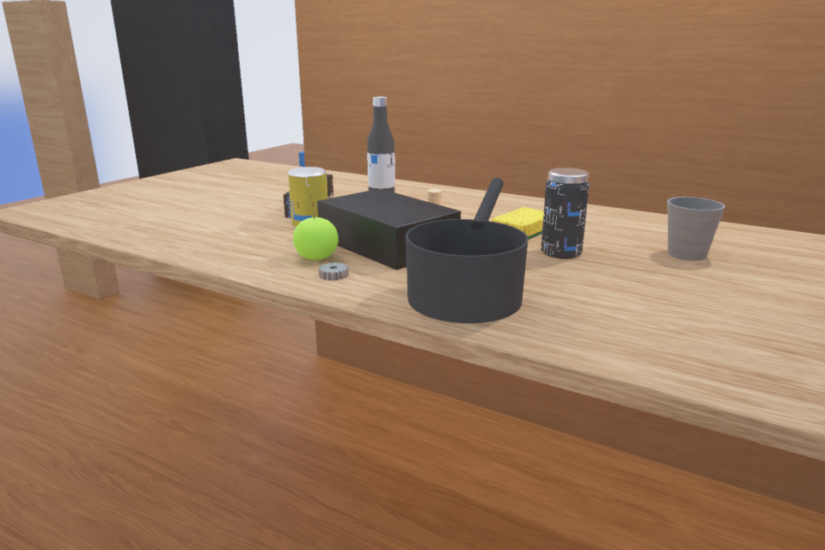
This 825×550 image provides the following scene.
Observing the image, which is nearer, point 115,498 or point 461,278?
point 461,278

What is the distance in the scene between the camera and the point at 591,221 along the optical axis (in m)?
1.265

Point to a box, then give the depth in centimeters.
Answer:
[380, 223], 100.4 centimeters

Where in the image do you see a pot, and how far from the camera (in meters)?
[467,276], 0.792 meters

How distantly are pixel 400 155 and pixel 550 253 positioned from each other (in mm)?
1047

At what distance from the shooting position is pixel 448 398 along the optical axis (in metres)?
2.204

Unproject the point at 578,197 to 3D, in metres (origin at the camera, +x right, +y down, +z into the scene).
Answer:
(0.272, -0.127, 1.009)

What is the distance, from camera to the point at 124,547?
156.3cm

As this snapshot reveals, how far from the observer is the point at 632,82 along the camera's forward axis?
1576mm

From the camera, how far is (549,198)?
1.028m

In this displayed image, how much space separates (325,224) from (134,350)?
1861mm

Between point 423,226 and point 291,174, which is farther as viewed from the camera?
point 291,174

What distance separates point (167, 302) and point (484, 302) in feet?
8.338

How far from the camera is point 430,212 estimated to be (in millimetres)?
1055

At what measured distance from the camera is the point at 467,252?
0.953 m

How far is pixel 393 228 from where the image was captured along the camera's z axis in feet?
3.221

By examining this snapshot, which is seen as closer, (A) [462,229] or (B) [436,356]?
(A) [462,229]

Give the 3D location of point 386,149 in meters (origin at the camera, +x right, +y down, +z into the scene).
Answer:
(-0.057, -0.270, 1.336)

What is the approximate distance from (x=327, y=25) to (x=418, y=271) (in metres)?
1.436
